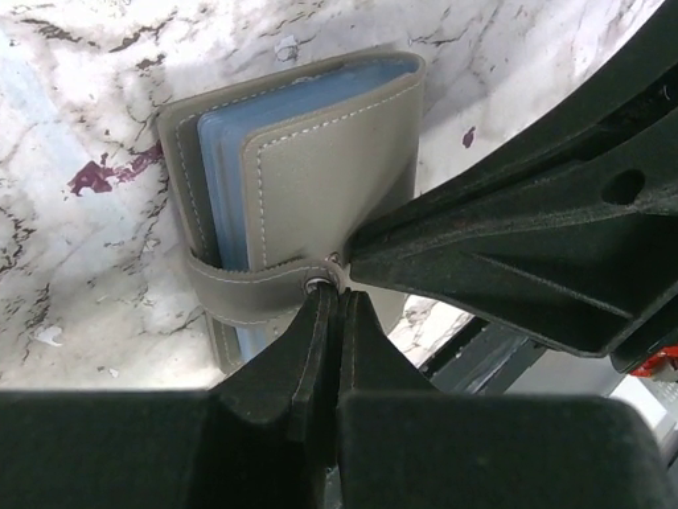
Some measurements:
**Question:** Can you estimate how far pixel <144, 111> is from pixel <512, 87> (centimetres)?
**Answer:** roughly 16.1 centimeters

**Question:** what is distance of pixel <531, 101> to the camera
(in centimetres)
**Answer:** It's 24.0 centimeters away.

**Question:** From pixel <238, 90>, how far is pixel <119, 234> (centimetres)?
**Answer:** Roughly 5.0 centimeters in a straight line.

